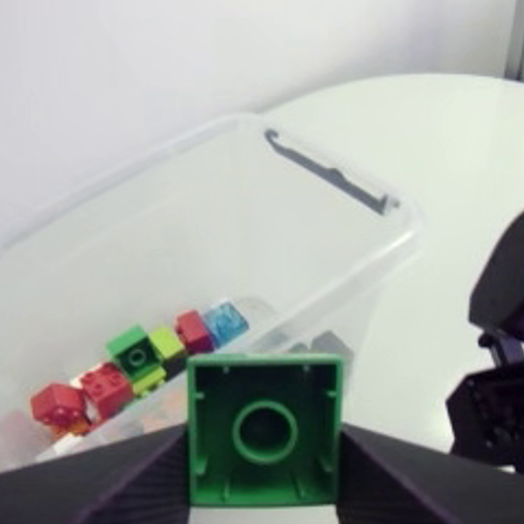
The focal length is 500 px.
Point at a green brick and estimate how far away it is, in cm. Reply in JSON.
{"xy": [267, 396], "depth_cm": 10.2}
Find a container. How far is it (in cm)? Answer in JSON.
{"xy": [236, 219], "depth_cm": 41.1}
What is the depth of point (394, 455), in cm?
7.6
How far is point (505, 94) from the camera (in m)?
0.75
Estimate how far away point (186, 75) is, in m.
0.61
